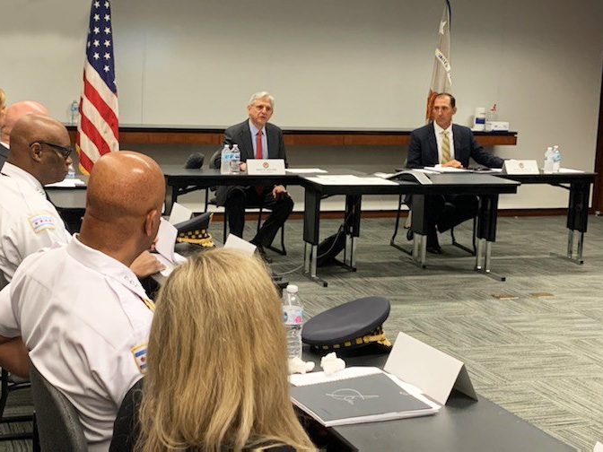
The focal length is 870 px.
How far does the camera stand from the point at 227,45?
8.92m

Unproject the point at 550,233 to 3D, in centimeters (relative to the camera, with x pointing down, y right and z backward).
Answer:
(8, 257, -902)

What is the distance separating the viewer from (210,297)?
139 cm

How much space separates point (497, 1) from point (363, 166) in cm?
245

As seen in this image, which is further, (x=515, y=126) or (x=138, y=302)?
(x=515, y=126)

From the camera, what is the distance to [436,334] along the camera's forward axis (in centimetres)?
510

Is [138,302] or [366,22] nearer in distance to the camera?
[138,302]

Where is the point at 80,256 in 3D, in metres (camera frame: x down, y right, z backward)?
(0.07, -0.50, -1.96)

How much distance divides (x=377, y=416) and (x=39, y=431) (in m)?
0.74

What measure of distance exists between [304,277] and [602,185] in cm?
558

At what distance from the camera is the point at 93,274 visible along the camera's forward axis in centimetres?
192

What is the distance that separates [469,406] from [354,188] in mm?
4166

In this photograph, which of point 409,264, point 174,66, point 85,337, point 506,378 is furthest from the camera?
point 174,66

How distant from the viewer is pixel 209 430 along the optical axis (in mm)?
1330

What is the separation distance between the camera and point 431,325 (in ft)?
17.4

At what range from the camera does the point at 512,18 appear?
9.99m

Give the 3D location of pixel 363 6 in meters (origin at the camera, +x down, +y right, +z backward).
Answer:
(-2.35, 0.67, -9.36)

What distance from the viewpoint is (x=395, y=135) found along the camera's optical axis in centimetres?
919

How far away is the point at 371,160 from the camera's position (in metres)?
9.63

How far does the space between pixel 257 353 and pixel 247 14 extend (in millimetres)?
7944

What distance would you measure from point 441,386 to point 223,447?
37.1 inches

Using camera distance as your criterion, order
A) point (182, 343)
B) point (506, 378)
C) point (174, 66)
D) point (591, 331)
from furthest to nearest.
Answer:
1. point (174, 66)
2. point (591, 331)
3. point (506, 378)
4. point (182, 343)

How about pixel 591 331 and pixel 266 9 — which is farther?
pixel 266 9
